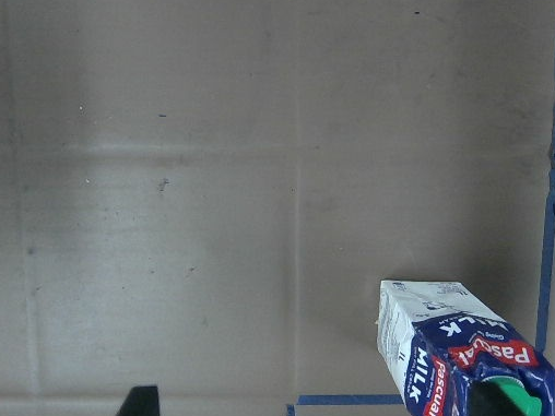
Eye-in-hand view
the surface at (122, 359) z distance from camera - 0.48 m.
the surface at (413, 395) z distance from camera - 0.36 m.
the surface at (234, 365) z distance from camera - 0.48 m.
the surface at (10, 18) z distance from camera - 0.44 m.
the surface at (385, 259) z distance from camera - 0.47 m.
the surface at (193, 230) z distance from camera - 0.46 m.
